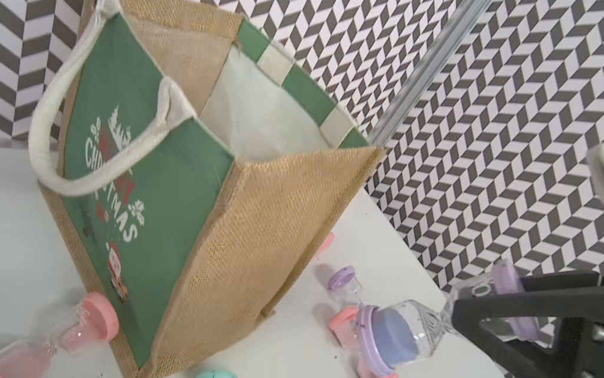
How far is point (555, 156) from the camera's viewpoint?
27.03 inches

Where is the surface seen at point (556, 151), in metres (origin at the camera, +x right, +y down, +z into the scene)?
(0.409, -0.059, 0.684)

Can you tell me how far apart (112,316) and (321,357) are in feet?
0.843

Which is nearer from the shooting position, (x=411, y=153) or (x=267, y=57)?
(x=267, y=57)

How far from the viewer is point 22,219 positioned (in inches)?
14.55

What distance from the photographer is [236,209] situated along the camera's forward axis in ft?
0.835

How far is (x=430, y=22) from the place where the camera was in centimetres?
74.8

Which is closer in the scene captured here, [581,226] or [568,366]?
[568,366]

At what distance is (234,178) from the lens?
23.7cm

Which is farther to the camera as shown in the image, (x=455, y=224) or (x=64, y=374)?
(x=455, y=224)

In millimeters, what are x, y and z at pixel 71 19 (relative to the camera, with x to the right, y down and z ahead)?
(-248, -170, 394)

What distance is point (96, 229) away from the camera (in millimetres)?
356

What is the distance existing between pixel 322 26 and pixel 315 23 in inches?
0.74

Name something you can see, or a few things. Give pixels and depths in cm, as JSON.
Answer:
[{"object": "pink-capped hourglass", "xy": [36, 359], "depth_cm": 28.2}]

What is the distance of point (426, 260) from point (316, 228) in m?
0.533

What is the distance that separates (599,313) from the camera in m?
0.189

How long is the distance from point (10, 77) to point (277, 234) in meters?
0.340

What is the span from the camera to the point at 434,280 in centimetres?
83.9
